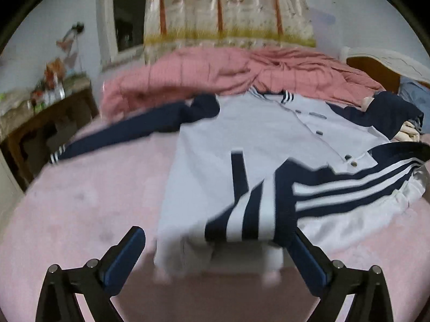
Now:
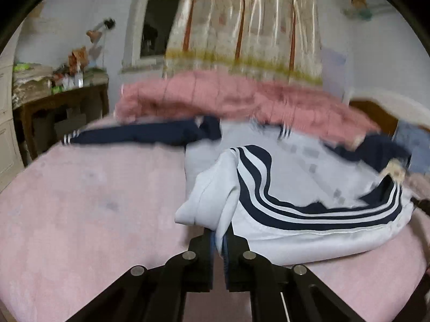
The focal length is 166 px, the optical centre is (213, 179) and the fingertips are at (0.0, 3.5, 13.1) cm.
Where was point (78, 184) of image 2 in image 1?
[70, 211]
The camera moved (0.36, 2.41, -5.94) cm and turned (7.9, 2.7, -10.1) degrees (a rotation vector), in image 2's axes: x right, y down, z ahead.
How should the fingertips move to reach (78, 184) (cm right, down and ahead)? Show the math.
Same point in image 1: (70, 211)
Lens distortion: too large to triangulate
Estimated depth ≈ 23.1 cm
Right of the camera ≈ -24.9 cm
Down from the camera ≈ 0.8 cm
From the fingertips = (right, down, depth) - fingertips = (-24.9, 0.8, 23.1) - (0.0, 3.5, 13.1) = (-24.9, -2.7, 10.0) cm
If I closed now, would that point be between the fingertips? no
